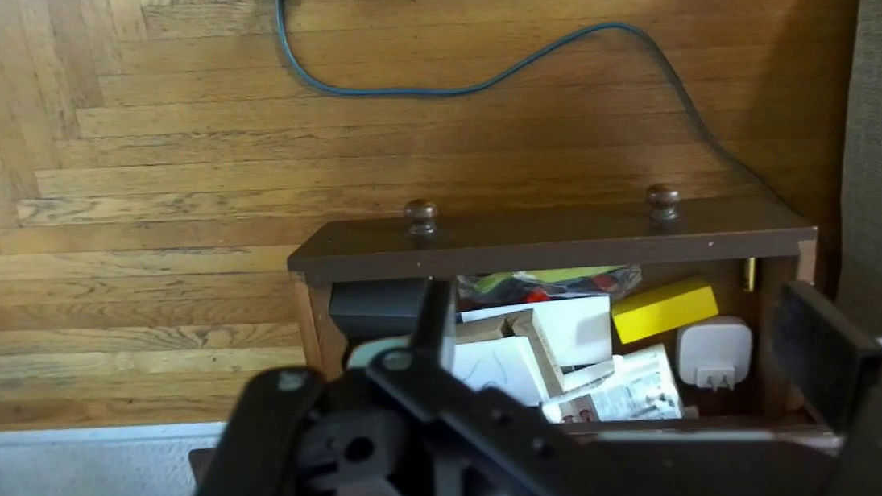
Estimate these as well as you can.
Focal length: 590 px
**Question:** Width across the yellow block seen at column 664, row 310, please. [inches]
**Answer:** Around 1.5 inches across.

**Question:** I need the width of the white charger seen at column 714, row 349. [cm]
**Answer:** I'd put it at 6.2 centimeters.

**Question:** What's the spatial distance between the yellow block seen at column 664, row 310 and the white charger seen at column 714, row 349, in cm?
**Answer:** Roughly 6.0 centimeters in a straight line.

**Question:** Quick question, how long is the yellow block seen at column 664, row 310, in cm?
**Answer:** Best guess, 8.2 centimeters.

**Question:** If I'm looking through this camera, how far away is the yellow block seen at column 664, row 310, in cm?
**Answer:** 47.7 centimeters, roughly.

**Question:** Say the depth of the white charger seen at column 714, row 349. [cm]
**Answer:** I'd estimate 49.3 centimeters.

